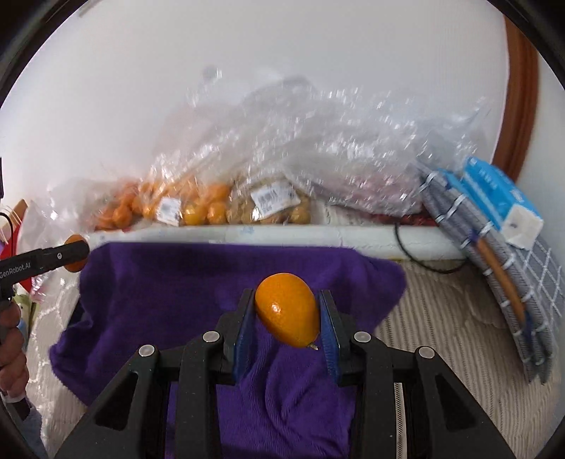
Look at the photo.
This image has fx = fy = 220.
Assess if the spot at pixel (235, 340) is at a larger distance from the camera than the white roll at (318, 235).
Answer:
No.
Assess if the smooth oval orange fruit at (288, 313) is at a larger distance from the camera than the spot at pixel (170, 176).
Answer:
No.
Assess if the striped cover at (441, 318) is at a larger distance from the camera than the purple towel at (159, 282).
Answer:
No.
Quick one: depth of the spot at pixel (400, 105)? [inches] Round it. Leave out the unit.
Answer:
9
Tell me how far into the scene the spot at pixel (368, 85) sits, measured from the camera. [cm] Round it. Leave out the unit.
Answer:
25
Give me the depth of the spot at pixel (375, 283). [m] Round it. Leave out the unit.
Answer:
0.18
